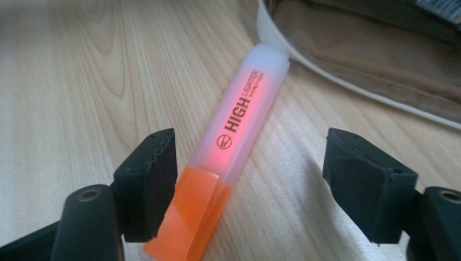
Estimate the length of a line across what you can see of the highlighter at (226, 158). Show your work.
Physical span: about 2.3 cm
Edge pixels: (199, 144), (243, 167)
Span in the image = sqrt((243 - 199)^2 + (167 - 144)^2) = 50 px
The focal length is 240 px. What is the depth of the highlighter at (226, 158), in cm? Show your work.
Distance from the camera = focal length * physical span / span in the image = 240 * 2.3 / 50 = 11.0 cm
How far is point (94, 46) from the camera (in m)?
0.168
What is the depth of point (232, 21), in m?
0.164
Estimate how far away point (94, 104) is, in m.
0.146
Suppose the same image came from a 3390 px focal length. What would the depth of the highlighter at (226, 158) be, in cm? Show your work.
Distance from the camera = focal length * physical span / span in the image = 3390 * 2.3 / 50 = 155.9 cm
